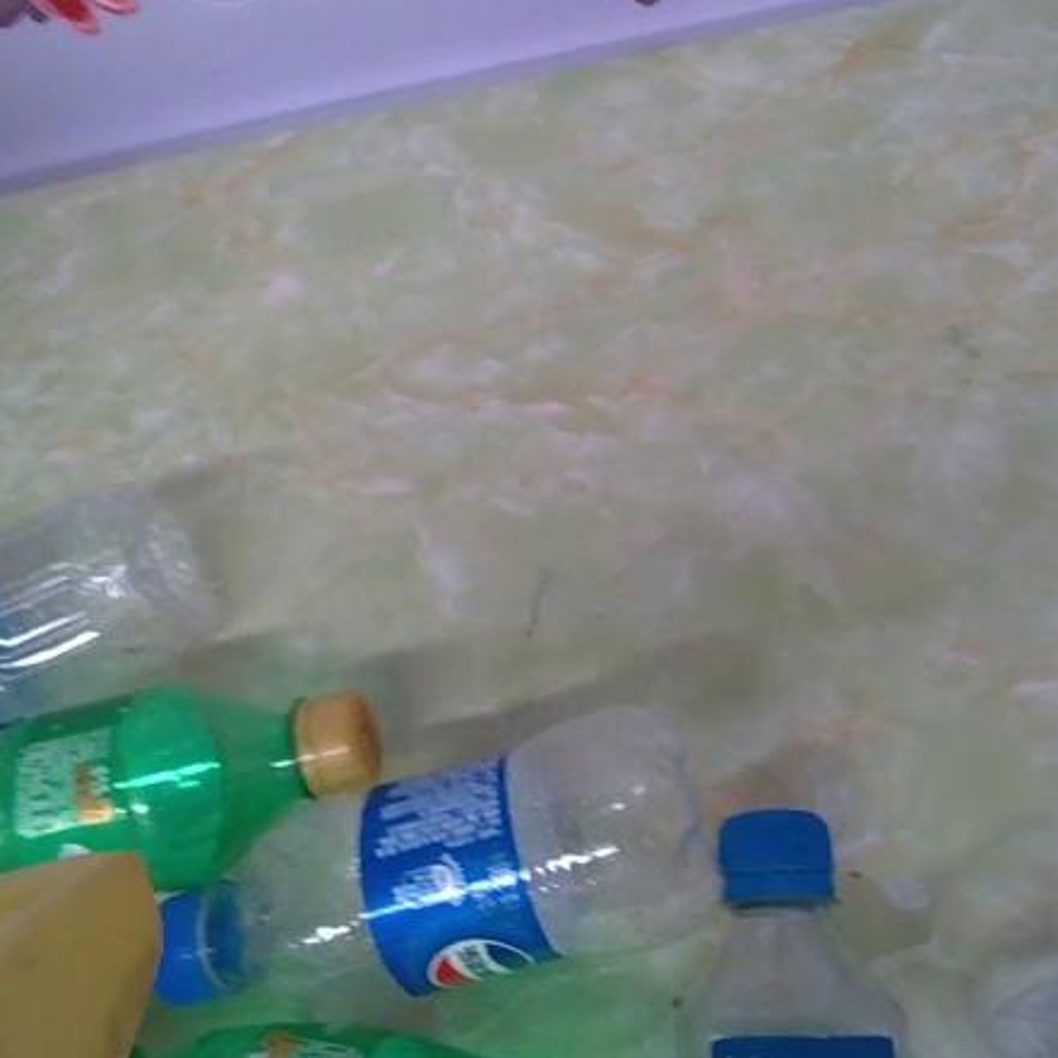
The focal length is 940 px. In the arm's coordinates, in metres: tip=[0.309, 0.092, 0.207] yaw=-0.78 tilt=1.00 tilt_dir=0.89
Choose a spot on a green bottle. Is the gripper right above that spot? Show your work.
Green bottle: at (171, 775)
Where the gripper would land: (714, 1009)
Offset right in the image ≈ -0.146 m
Offset up in the image ≈ 0.061 m
Image right, in the arm's axes = (cos(yaw), sin(yaw)) = (cos(-0.78), sin(-0.78)) = (0.711, -0.703)
Image up, in the arm's axes = (-sin(yaw), cos(yaw)) = (0.703, 0.711)
Move = offset right × image right + offset up × image up = -0.146 × (0.711, -0.703) + 0.061 × (0.703, 0.711) = (-0.061, 0.146) m
Target = tip + move = (0.309, 0.092) + (-0.061, 0.146) = (0.248, 0.238) m
Length of the move = √((-0.061)² + 0.146²) = 0.158 m
Lined up (within 0.02 m)? 0.158 ≥ 0.02, so no
